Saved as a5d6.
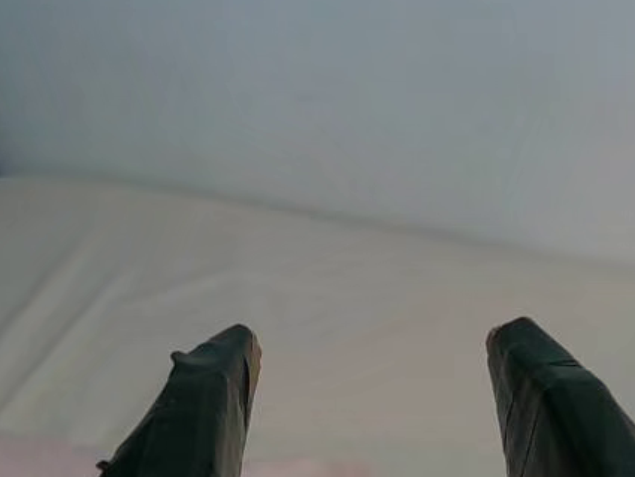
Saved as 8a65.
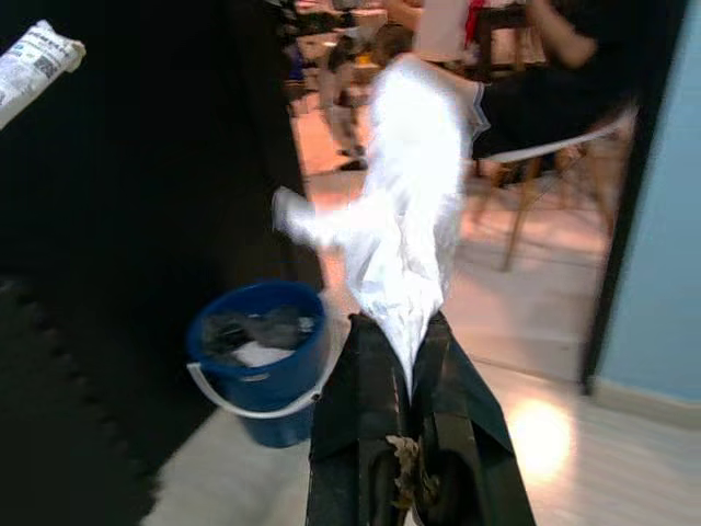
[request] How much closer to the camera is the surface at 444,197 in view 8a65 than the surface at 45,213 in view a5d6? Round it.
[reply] 77 centimetres.
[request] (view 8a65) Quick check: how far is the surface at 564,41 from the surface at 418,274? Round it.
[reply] 129 centimetres.
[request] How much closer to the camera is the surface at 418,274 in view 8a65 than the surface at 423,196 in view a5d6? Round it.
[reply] 77 centimetres.
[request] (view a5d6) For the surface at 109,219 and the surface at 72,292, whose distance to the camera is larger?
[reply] The surface at 109,219.
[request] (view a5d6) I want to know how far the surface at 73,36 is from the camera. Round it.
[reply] 88 centimetres.
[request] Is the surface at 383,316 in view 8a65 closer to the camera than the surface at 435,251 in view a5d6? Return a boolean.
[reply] True
